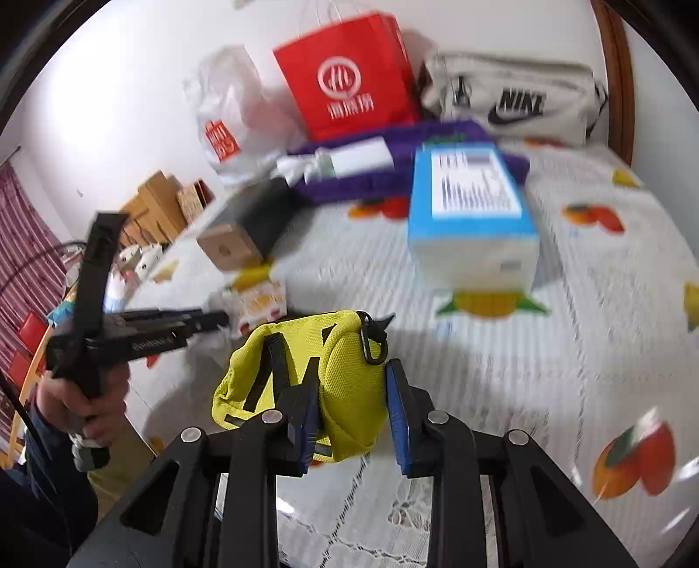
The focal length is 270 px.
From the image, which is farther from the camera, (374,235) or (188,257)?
(188,257)

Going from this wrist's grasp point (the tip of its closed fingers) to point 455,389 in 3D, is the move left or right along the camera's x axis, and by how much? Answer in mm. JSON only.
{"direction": "right", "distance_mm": 59}

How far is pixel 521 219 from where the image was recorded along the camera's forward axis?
0.480ft

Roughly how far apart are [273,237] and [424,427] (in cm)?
29.5

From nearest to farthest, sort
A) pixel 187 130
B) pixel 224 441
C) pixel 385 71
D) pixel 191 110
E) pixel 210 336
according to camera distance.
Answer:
1. pixel 224 441
2. pixel 210 336
3. pixel 385 71
4. pixel 191 110
5. pixel 187 130

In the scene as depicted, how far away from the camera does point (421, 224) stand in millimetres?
170

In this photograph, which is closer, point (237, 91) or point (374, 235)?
point (374, 235)

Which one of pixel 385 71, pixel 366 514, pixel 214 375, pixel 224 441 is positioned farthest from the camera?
pixel 385 71

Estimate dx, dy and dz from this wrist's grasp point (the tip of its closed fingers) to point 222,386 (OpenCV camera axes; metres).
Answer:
(-0.078, 0.015, 0.007)

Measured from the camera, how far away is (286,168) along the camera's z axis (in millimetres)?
383

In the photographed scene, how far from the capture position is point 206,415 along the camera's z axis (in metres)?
0.185

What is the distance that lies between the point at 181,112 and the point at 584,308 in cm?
106.4

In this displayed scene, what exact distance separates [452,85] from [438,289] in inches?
16.08

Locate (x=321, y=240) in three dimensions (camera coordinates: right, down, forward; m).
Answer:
(-0.038, -0.064, 0.297)

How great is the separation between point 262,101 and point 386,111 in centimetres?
26.4

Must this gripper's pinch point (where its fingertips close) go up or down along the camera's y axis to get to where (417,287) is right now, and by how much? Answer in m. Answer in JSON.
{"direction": "up", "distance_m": 0.044}

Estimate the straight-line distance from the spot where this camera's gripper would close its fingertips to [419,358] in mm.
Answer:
57

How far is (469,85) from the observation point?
12.66 inches

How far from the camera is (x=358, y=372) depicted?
0.343ft

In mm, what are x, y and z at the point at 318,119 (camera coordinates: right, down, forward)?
(-76, -369, 466)

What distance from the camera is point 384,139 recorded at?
42.9 centimetres

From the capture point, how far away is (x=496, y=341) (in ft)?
0.517

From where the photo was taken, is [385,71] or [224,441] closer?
[224,441]

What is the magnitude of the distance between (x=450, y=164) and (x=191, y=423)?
323 millimetres

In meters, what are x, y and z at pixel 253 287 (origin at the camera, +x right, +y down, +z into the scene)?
(-0.109, -0.011, 0.273)

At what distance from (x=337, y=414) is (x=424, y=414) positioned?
0.034 metres

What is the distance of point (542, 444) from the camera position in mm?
105
